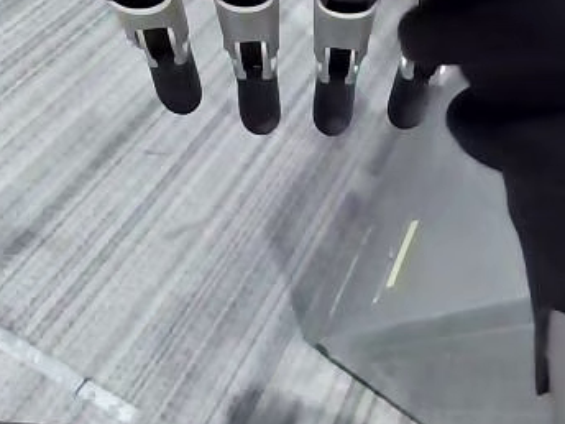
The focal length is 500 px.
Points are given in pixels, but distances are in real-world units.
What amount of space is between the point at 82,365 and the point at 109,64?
360 mm

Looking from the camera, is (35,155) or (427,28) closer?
(427,28)

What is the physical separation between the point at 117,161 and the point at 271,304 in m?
0.250

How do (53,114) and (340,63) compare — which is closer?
(340,63)

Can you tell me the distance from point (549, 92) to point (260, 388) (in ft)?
1.887

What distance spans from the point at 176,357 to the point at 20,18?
0.447m

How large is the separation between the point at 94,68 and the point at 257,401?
44.8cm

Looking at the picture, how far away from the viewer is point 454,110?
0.231ft

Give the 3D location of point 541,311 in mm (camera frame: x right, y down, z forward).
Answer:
(43, 17, 78)

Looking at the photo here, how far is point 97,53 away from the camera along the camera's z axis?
2.175ft

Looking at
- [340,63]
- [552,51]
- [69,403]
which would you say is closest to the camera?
[552,51]

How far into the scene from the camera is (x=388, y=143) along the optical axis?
0.746m

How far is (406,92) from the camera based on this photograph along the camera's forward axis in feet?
0.475

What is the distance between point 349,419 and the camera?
1.974 feet

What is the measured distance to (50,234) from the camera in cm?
57.8

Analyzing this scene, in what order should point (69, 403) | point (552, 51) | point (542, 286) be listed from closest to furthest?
point (552, 51), point (542, 286), point (69, 403)

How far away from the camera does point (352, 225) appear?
2.244 feet

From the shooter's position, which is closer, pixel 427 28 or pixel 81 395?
pixel 427 28

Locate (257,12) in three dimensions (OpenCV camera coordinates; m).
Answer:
(-0.007, -0.059, 0.148)

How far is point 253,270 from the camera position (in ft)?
2.055

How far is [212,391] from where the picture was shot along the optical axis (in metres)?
0.571

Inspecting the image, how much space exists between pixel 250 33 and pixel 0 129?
0.538 metres

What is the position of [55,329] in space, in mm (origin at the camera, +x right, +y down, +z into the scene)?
(-225, 118, 550)
